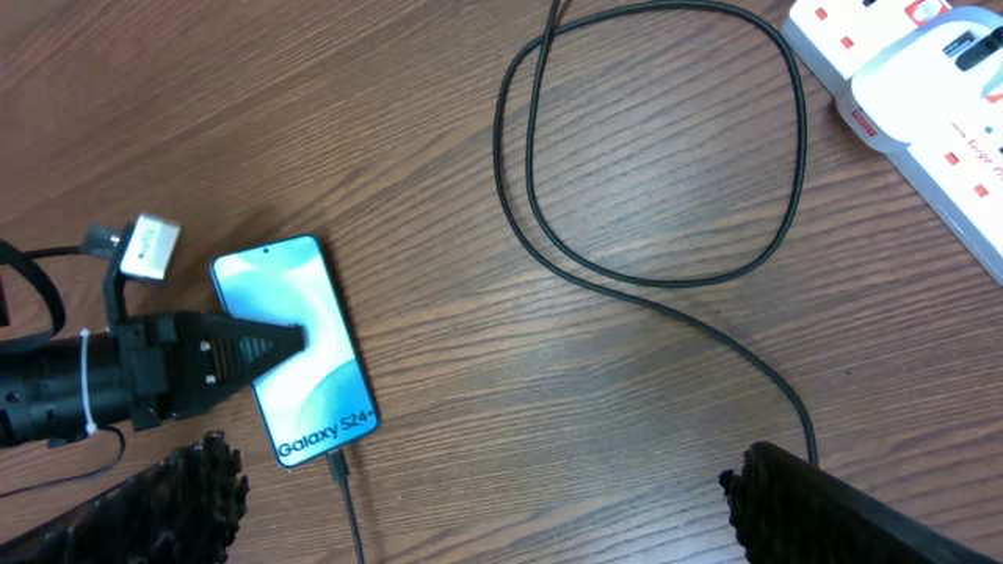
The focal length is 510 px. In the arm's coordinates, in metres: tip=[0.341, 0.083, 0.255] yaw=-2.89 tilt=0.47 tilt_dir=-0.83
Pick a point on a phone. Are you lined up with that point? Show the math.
Phone: at (273, 281)
Where the gripper would land: (587, 325)
Offset right in the image ≈ -0.228 m
Offset up in the image ≈ 0.029 m
Image right, in the arm's axes = (cos(yaw), sin(yaw)) = (cos(-2.89), sin(-2.89)) = (-0.969, -0.249)
Image up, in the arm's axes = (-sin(yaw), cos(yaw)) = (0.249, -0.969)
Move = offset right × image right + offset up × image up = -0.228 × (-0.969, -0.249) + 0.029 × (0.249, -0.969) = (0.228, 0.029) m
New position = tip + move = (0.341, 0.083) + (0.228, 0.029) = (0.569, 0.112) m
Distance to move = √(0.228² + 0.029²) = 0.230 m
Lined up (within 0.02 m)? 0.230 ≥ 0.02, so no
